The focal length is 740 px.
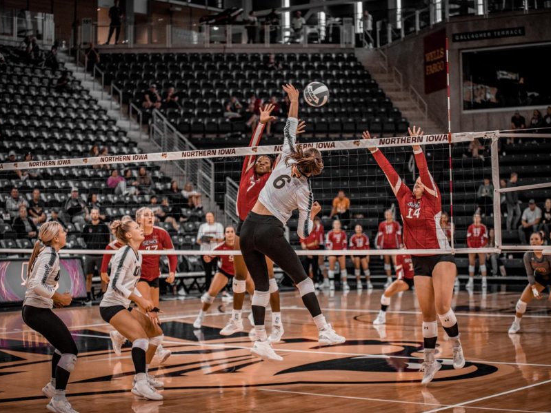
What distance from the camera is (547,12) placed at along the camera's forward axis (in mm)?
24756

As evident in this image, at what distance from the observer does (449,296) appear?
747 centimetres

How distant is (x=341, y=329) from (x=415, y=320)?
1.78 metres

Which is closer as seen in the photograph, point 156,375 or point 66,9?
point 156,375

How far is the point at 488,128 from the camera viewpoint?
25.8 metres

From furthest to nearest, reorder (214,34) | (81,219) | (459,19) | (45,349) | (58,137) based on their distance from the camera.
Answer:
(214,34)
(459,19)
(58,137)
(81,219)
(45,349)

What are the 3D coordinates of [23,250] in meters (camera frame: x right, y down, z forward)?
(-4.02, 0.70, 11.83)

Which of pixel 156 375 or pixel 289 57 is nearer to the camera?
pixel 156 375

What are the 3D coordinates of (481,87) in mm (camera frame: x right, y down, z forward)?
(7303, -4225, 26115)

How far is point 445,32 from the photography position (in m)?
26.1

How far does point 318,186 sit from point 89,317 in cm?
870

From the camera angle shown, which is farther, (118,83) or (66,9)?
(66,9)

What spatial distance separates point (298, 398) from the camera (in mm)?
6690

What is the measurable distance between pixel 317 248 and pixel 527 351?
1016 centimetres

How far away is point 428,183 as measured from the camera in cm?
759

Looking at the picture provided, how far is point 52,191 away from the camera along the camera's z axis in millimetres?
19250

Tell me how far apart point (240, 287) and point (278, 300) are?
65 cm

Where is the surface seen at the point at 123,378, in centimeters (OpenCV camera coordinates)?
(-161, 183, 785)

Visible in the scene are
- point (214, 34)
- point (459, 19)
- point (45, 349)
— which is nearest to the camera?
point (45, 349)

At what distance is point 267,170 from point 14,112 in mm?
15506

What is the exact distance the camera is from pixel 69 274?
16130 mm

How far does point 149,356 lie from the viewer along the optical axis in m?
7.34

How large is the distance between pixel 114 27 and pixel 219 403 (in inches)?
1003
